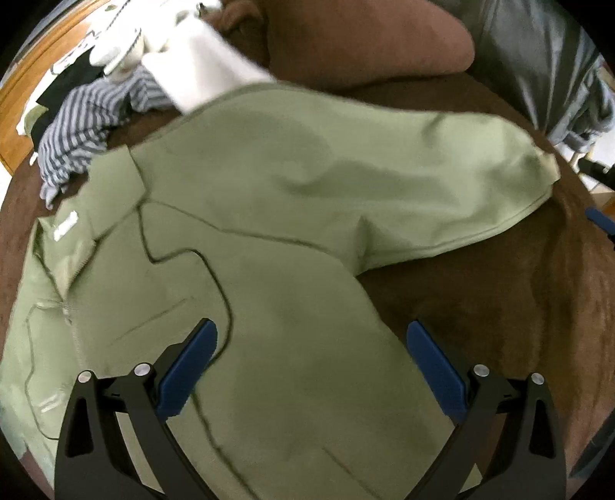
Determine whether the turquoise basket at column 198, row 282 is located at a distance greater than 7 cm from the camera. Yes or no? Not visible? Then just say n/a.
n/a
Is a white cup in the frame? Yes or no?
No
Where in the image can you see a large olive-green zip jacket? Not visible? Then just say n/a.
column 269, row 277
